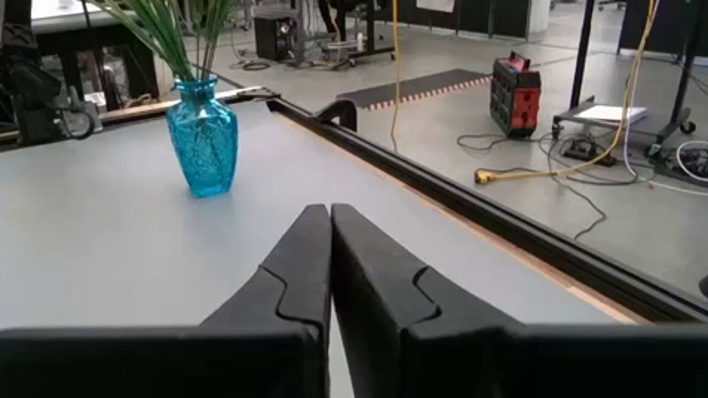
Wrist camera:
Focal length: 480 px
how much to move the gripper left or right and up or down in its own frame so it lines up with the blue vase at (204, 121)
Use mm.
You'd move 98 millimeters to the left and 102 millimeters down.

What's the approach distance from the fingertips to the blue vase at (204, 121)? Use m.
Around 0.399 meters to go.

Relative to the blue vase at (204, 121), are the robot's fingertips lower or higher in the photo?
In the photo, the robot's fingertips appear lower than the blue vase at (204, 121).

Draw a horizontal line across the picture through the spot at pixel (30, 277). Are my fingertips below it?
No.

